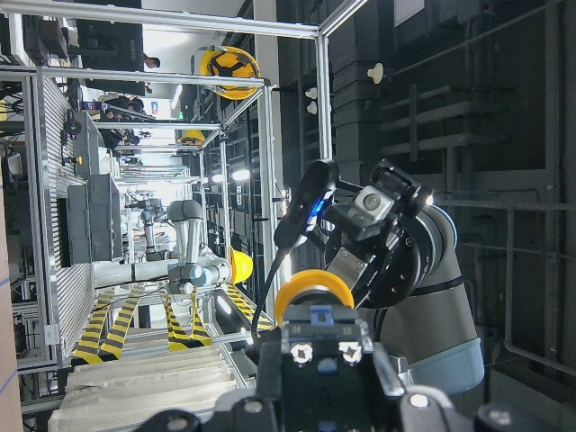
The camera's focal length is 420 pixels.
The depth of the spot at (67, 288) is 1.822 m.
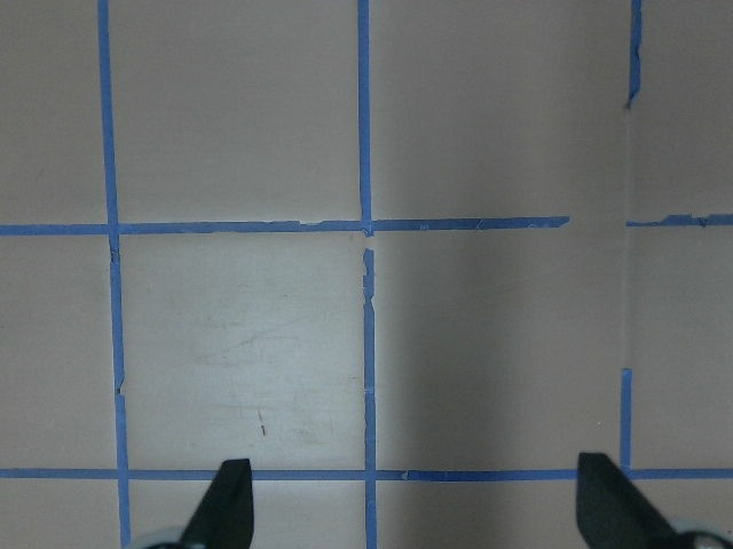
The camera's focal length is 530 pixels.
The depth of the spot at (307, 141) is 0.491 m.
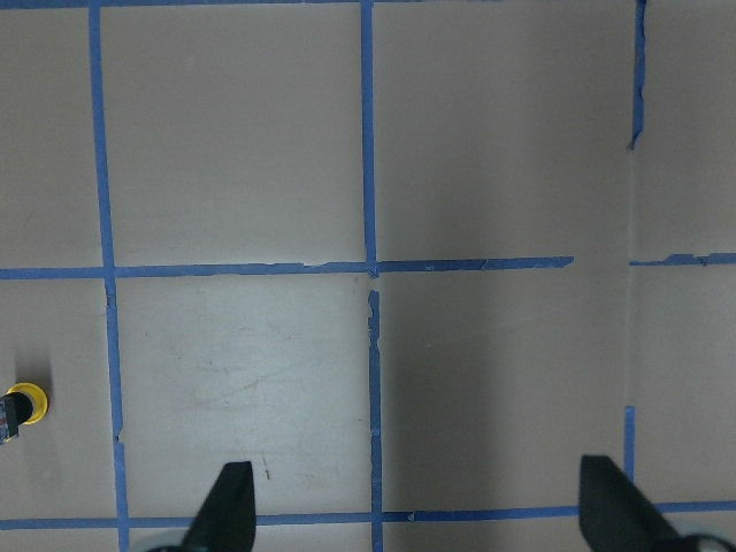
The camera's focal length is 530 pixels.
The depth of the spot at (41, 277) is 0.488 m.
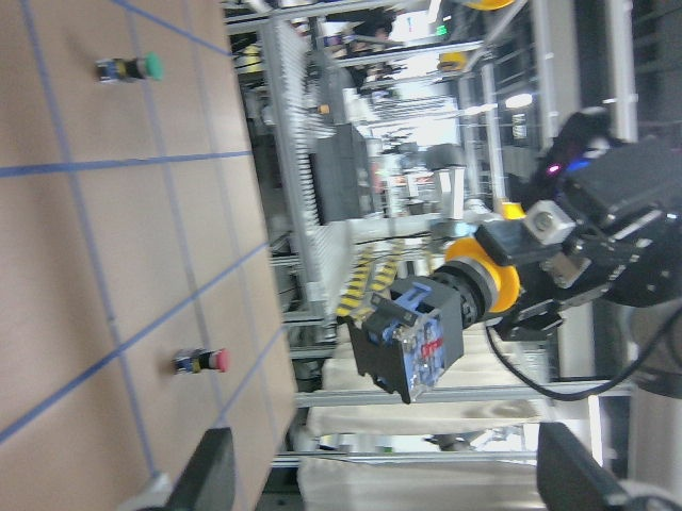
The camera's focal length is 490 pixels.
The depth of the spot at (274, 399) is 1.278 m.
